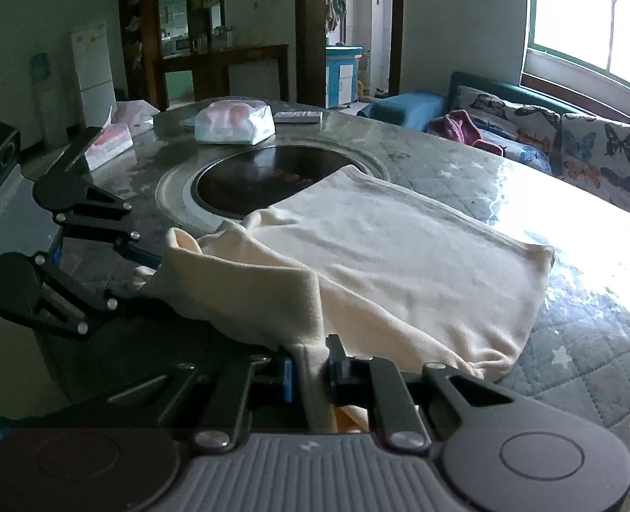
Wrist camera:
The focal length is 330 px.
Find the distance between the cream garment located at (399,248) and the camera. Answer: The cream garment located at (399,248) sits about 30.5 centimetres away.
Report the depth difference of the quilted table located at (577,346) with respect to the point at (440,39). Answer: Around -133.7 centimetres, I think.
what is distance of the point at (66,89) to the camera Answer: 280.8 centimetres.
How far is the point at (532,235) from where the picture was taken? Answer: I'd estimate 33.7 centimetres.
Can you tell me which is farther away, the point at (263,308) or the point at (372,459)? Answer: The point at (263,308) is the farther one.
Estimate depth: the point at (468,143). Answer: Roughly 131.7 centimetres from the viewpoint.
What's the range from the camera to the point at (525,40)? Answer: Approximately 128.2 centimetres.
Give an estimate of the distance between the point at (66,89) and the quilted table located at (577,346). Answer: approx 467.8 centimetres
